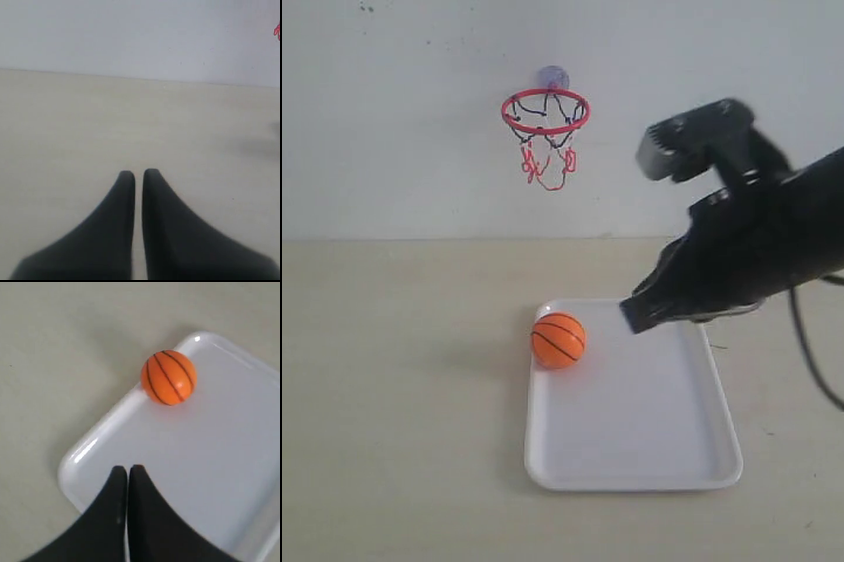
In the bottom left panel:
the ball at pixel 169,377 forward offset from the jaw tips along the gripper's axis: 17.2 cm
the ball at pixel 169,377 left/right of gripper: right
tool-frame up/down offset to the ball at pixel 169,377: up: 0.3 cm
